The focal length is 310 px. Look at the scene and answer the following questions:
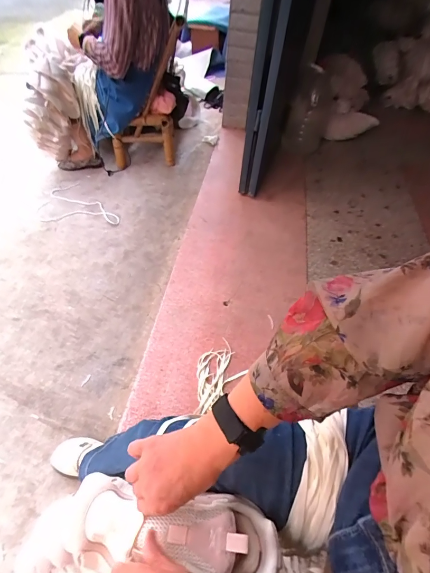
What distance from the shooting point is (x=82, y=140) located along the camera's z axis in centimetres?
155.3

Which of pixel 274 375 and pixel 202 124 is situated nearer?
pixel 274 375

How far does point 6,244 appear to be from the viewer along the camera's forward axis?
1309mm

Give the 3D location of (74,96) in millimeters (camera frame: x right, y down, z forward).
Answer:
(-614, -829, 1355)

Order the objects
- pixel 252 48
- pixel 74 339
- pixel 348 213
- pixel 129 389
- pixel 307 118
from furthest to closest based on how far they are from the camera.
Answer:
pixel 252 48, pixel 307 118, pixel 348 213, pixel 74 339, pixel 129 389

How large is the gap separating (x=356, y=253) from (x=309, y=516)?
3.739 feet

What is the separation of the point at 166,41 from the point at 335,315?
146.7cm

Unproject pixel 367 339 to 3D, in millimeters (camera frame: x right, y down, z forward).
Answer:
(127, 44, 259)

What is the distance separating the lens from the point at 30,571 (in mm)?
374

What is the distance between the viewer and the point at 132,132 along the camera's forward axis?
1500 mm

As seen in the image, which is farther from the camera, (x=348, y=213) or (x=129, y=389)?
(x=348, y=213)

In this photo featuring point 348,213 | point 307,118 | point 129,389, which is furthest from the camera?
point 307,118

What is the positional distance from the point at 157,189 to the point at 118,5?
68.1 centimetres

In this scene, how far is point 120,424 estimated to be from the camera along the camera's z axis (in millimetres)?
835

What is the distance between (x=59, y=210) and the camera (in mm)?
1430

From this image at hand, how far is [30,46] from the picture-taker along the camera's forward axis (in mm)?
1402

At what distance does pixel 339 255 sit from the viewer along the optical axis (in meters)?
1.297

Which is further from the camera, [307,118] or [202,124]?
[202,124]

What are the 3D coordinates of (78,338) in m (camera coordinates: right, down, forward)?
(-0.441, 0.170, 1.010)

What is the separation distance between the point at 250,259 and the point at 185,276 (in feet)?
0.882

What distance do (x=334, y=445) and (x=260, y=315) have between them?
0.694 m

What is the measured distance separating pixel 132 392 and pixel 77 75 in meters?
1.347

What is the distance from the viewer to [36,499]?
0.744m
